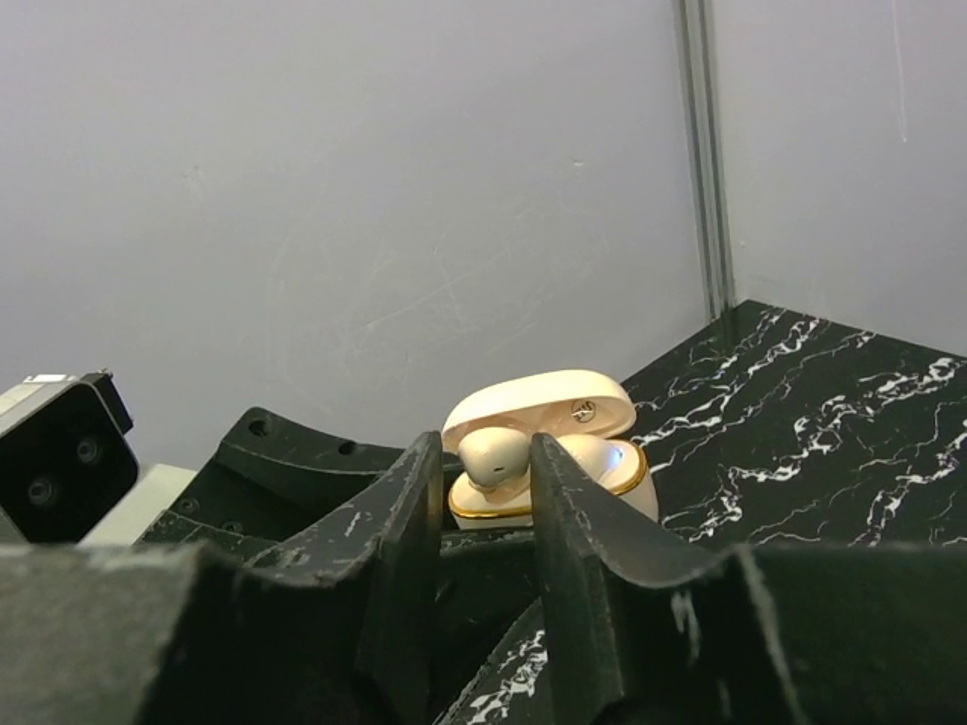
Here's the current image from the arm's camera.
end effector to the charging case near (559, 404) axial (centimeters) ... 0.9
the charging case near (559, 404) left-right offset (centimeters; use signs: + is left) ... -2.0
